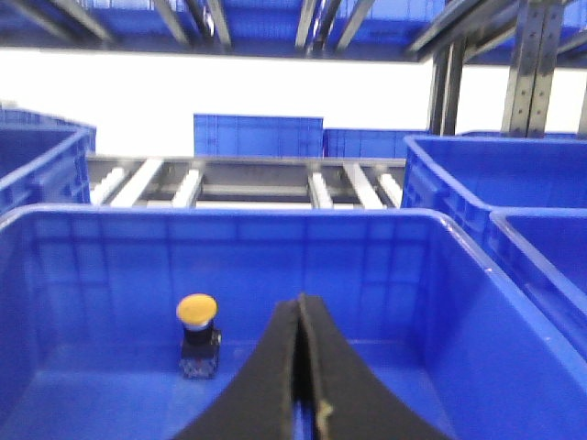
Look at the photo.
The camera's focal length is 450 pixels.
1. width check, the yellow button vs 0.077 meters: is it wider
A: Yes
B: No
B: No
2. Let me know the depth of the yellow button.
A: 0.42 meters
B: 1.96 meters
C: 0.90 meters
A: 0.42 meters
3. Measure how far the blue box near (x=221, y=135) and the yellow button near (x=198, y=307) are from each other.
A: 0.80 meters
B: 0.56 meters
A: 0.80 meters
